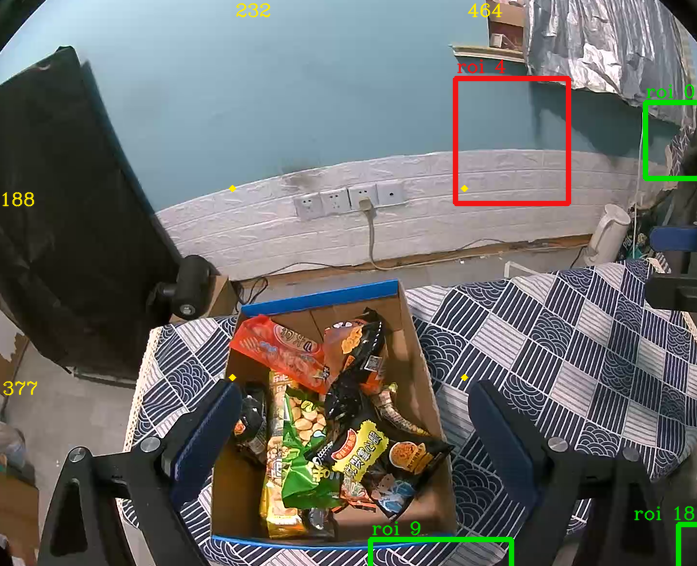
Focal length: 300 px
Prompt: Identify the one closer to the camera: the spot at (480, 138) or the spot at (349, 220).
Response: The spot at (480, 138).

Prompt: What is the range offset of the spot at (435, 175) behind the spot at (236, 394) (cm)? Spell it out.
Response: Seventy-three centimetres.

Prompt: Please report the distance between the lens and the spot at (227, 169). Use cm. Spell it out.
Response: Eighty centimetres.

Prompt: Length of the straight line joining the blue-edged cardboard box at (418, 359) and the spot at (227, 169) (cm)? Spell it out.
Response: Seventy-eight centimetres.

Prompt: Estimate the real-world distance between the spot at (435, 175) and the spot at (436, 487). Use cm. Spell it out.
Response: Eighty-one centimetres.

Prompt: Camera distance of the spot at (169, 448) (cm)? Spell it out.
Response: Seven centimetres.

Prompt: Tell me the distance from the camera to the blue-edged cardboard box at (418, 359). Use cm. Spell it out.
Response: Thirty-one centimetres.

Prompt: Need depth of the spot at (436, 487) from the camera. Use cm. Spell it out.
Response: Twenty-five centimetres.

